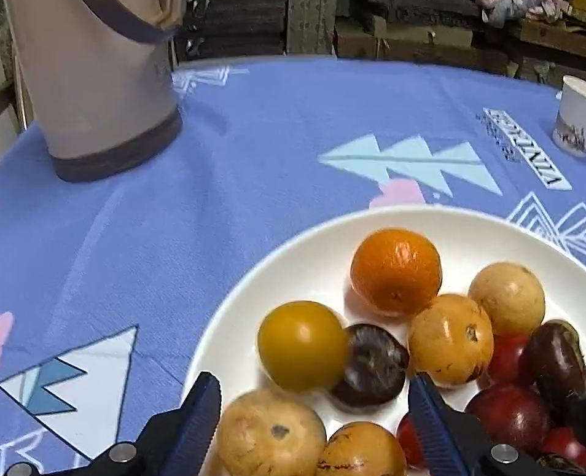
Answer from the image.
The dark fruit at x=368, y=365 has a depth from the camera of 158 millimetres.
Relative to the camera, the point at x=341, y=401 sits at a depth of 155 millimetres.
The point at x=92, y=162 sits 328 millimetres from the camera.
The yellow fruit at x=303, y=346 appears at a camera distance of 138 millimetres.
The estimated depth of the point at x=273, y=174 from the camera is 319 millimetres.
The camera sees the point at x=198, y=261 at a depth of 250 millimetres.
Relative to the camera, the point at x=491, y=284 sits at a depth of 174 millimetres.
